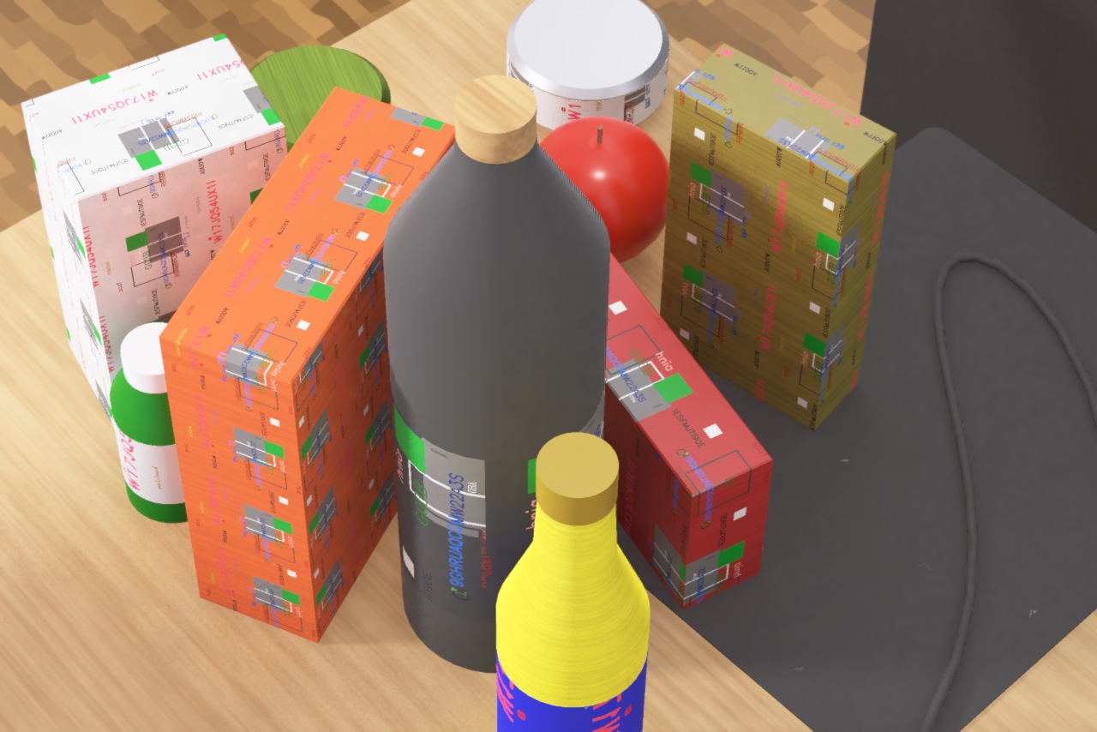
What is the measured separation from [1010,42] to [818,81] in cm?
86.1

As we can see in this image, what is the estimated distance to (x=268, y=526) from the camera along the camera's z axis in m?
1.143

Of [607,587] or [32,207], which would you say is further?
[32,207]

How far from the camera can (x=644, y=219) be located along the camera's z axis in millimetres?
1304

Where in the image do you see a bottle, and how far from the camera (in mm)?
[487,358], 1022 mm

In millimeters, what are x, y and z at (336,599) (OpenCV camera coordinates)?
(-95, 105, 1203)

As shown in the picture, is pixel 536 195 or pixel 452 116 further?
pixel 452 116

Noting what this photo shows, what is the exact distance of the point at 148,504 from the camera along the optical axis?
123.3 centimetres

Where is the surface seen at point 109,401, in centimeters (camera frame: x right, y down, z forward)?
(-20.6, 1.7, 125.8)

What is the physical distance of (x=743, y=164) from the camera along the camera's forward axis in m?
1.182

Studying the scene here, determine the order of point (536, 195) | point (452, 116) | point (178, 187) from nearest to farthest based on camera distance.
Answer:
point (536, 195) → point (178, 187) → point (452, 116)

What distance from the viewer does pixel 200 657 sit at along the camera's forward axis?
47.01 inches

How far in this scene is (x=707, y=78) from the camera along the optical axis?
1.183 meters

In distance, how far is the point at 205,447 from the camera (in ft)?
3.670

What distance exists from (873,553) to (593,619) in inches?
10.03

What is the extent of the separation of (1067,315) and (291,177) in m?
0.417

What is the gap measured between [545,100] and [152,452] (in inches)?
12.17

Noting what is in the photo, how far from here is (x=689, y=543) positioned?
1.171 metres
